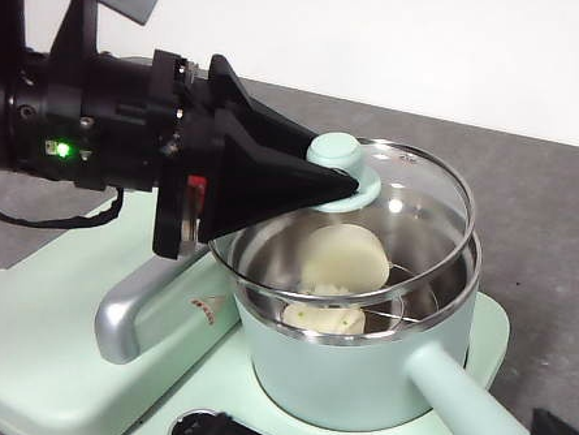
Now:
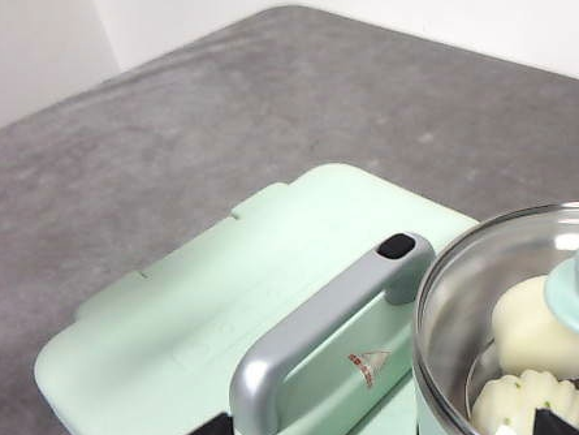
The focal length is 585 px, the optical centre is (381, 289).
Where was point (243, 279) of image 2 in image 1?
[100, 261]
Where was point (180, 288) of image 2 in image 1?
[45, 274]
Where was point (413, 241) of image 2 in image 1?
hidden
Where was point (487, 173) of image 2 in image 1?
hidden
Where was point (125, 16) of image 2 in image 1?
out of view
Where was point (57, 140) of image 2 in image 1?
out of view
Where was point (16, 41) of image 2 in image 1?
out of view
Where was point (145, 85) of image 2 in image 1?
out of view
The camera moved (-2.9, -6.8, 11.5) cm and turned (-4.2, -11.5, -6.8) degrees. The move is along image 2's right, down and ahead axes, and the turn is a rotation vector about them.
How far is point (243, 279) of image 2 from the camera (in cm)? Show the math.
Same point in image 1: (100, 261)
Lens distortion: small
Corrected for the turn = (100, 261) rotated by (4.2, 11.5, 6.8) degrees = (239, 197)
Parallax in y = 197 − 279 = -82 px
Pixels from centre = 197 − 289 = -92 px
Depth = (focal length × move down − pixels from centre × move ahead) / parallax = (585 × (-6.8) − (-92) × 11.5) / (-82) = (-3978 − (-1058)) / (-82) = -2920 / (-82) = 35.6 cm
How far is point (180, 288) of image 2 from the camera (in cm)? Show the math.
Same point in image 1: (45, 274)
Lens distortion: small
Corrected for the turn = (45, 274) rotated by (4.2, 11.5, 6.8) degrees = (191, 204)
Parallax in y = 204 − 288 = -84 px
Pixels from centre = 204 − 289 = -85 px
Depth = (focal length × move down − pixels from centre × move ahead) / parallax = (585 × (-6.8) − (-85) × 11.5) / (-84) = (-3978 − (-977.5)) / (-84) = -3000.5 / (-84) = 35.7 cm
